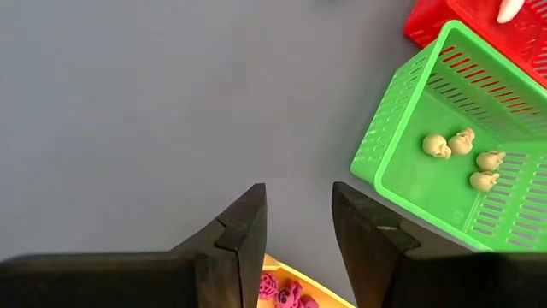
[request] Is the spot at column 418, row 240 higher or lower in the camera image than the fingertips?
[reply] lower
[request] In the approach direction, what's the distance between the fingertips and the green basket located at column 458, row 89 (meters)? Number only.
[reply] 0.114
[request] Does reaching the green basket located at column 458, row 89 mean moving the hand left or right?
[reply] right
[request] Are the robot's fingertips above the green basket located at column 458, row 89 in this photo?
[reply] no
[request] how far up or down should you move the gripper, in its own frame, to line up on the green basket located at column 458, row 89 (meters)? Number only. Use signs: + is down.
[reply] -0.029
